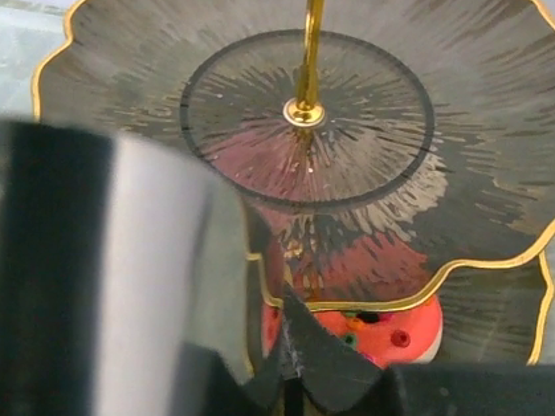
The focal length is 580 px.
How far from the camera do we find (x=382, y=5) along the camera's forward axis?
25.9 centimetres

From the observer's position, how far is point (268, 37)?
0.834ft

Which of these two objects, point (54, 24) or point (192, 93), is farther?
point (54, 24)

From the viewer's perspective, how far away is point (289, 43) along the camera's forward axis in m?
0.254

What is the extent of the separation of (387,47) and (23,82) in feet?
0.786

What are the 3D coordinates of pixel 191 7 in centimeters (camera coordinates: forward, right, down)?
(25.3, -3.8, -8.9)

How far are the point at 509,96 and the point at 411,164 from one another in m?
0.051

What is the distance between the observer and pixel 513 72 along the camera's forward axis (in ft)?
0.764

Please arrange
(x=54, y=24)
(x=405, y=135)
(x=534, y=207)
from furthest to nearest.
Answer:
(x=54, y=24), (x=405, y=135), (x=534, y=207)

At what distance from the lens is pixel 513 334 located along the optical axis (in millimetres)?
286

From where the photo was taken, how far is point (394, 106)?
23.3cm

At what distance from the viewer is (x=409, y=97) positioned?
23.5cm

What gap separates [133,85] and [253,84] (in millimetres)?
50

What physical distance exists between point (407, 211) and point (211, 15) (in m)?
0.125

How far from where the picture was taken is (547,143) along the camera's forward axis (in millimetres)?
213

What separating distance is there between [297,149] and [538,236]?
8.9 cm

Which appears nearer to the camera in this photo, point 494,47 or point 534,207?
point 534,207

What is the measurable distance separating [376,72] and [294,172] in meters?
0.062

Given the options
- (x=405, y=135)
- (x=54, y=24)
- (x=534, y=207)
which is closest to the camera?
(x=534, y=207)

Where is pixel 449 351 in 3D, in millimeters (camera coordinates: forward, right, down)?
(282, 83, 69)

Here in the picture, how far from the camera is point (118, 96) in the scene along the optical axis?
0.236 m

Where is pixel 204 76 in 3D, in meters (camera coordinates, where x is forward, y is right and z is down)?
(0.242, -0.031, -0.056)
